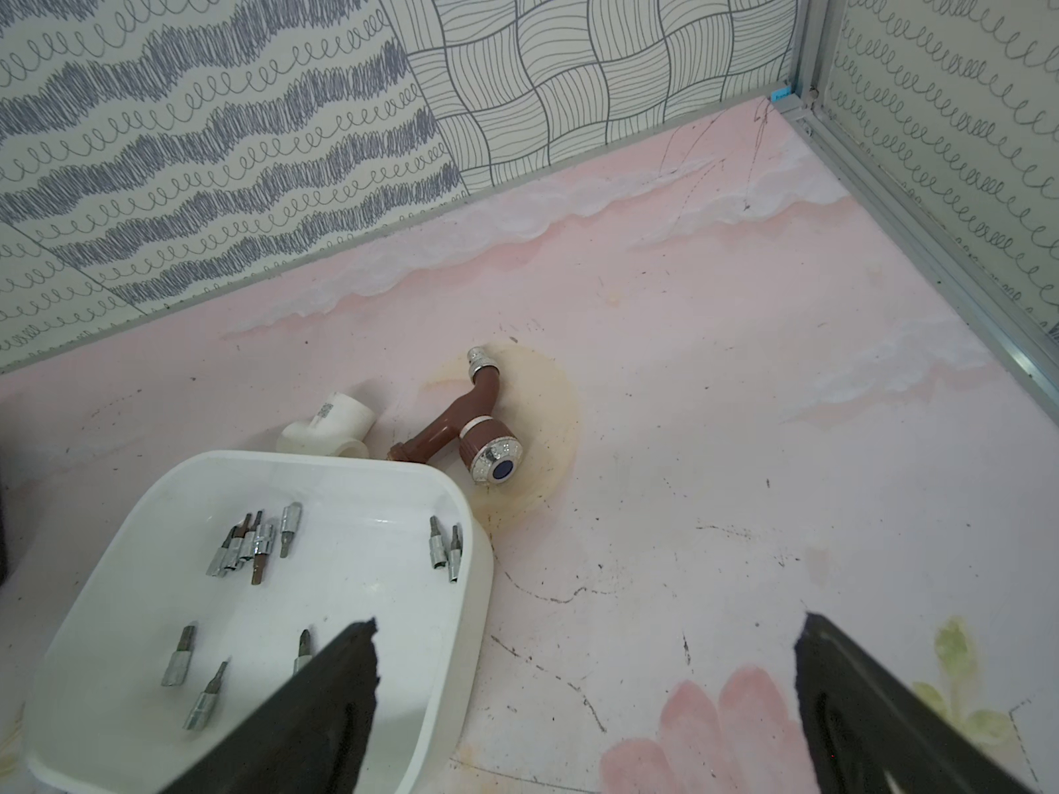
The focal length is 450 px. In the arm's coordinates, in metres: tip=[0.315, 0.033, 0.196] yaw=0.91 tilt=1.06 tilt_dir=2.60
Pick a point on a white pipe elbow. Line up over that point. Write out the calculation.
White pipe elbow: at (328, 426)
Where the gripper would land: (649, 681)
Error right in the image ≈ -0.220 m
Error up in the image ≈ 0.147 m
Image right, in the arm's axes = (cos(yaw), sin(yaw)) = (cos(0.91), sin(0.91)) = (0.614, 0.790)
Image up, in the arm's axes = (-sin(yaw), cos(yaw)) = (-0.790, 0.614)
Move = error right × image right + error up × image up = -0.220 × (0.614, 0.790) + 0.147 × (-0.790, 0.614) = (-0.251, -0.084) m
Target = tip + move = (0.315, 0.033) + (-0.251, -0.084) = (0.064, -0.051) m
Length of the move = √((-0.251)² + (-0.084)²) = 0.265 m
Lined up to begin with (within 0.02 m)? 0.265 ≥ 0.02, so no
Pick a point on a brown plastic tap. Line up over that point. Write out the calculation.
Brown plastic tap: at (473, 420)
Where the gripper would land: (649, 681)
Error right in the image ≈ -0.107 m
Error up in the image ≈ 0.142 m
Image right, in the arm's axes = (cos(yaw), sin(yaw)) = (cos(0.91), sin(0.91)) = (0.614, 0.790)
Image up, in the arm's axes = (-sin(yaw), cos(yaw)) = (-0.790, 0.614)
Move = error right × image right + error up × image up = -0.107 × (0.614, 0.790) + 0.142 × (-0.790, 0.614) = (-0.178, 0.003) m
Target = tip + move = (0.315, 0.033) + (-0.178, 0.003) = (0.137, 0.036) m
Length of the move = √((-0.178)² + 0.003²) = 0.178 m
Lined up to begin with (within 0.02 m)? 0.178 ≥ 0.02, so no
